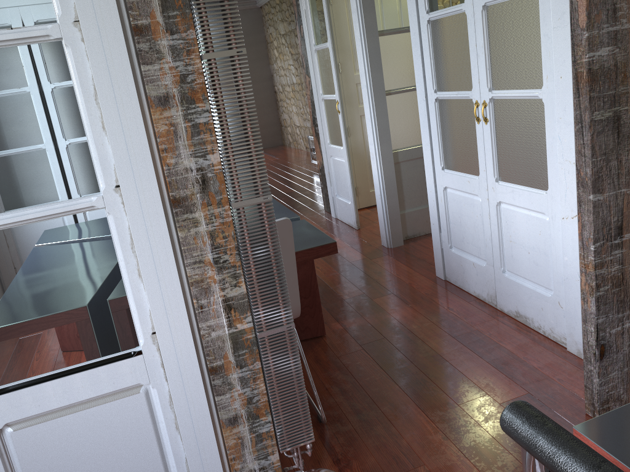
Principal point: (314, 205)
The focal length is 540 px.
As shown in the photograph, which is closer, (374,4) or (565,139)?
(565,139)

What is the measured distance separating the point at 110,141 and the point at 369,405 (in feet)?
5.17

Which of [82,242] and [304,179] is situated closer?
[82,242]

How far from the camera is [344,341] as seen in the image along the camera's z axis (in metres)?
2.90

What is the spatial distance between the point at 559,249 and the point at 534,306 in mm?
395

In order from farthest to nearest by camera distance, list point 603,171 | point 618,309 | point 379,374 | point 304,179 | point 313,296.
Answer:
point 304,179
point 313,296
point 379,374
point 618,309
point 603,171

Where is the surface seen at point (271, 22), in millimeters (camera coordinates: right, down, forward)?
(-822, -3474, 10322)

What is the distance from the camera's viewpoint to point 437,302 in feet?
10.4

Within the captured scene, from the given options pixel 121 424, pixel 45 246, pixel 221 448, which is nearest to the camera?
pixel 45 246

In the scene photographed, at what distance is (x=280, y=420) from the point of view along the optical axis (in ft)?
5.43

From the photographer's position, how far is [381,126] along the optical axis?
3.99 meters

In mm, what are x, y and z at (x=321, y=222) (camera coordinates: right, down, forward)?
(62, 165, 5208)

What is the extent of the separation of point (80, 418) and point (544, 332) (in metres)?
2.09

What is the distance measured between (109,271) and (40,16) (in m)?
0.66

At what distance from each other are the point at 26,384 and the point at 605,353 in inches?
74.1

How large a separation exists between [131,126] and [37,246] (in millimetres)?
394

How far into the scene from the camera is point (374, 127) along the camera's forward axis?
3.99 meters

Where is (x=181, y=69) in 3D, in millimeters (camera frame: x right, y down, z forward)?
(-345, -351, 1405)

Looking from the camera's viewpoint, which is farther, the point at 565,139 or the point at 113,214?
the point at 565,139

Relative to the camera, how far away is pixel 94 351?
59.1 inches

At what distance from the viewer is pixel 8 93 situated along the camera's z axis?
4.34 ft

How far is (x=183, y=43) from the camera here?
1.39m

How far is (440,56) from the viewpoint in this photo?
9.81 ft
